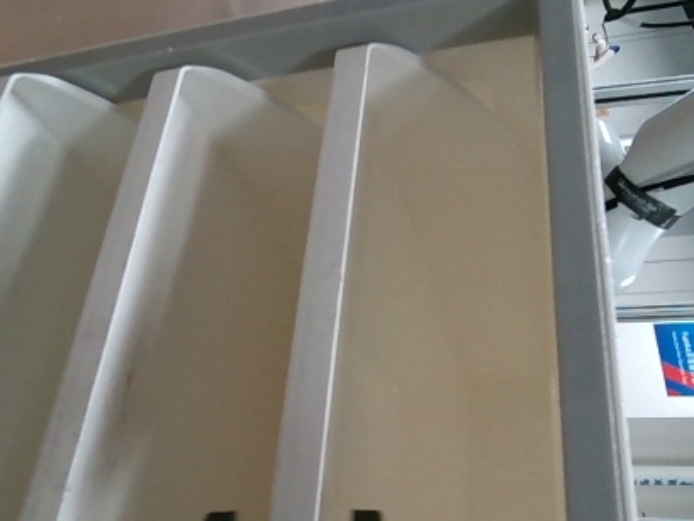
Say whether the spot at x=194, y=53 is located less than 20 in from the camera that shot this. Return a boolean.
True
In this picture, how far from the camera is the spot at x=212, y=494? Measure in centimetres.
Maybe 18.5 cm.
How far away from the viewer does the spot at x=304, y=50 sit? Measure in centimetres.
23.5 cm from the camera.
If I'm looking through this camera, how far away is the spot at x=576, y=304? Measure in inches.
5.8 in, roughly.
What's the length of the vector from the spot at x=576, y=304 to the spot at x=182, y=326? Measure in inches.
Straight line: 4.8 in.
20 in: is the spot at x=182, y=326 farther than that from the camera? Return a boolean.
False
